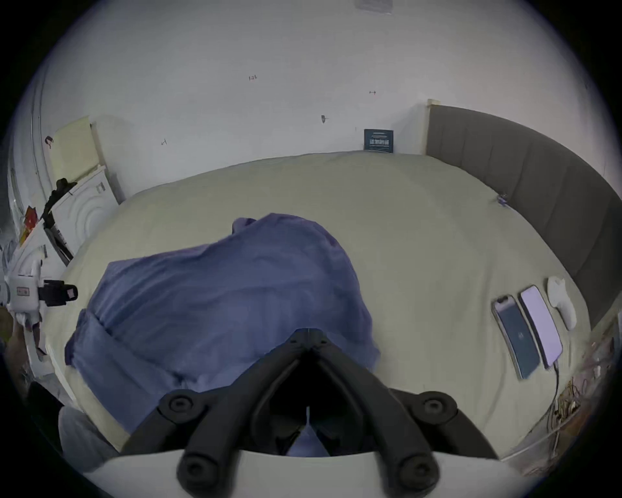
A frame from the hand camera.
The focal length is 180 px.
Estimate how far from the lens pixel 395,290 is. In cm, please.
Answer:
~24.3 cm
What distance is pixel 388,202 from the camera at in cm?
Answer:
~41.6 cm
what is distance of pixel 192,207 to the camera
In cm, please.
Answer:
~51.8 cm
What is the true 3D distance from pixel 368,260 to pixel 395,290 in cm?
Answer:
~6.8 cm
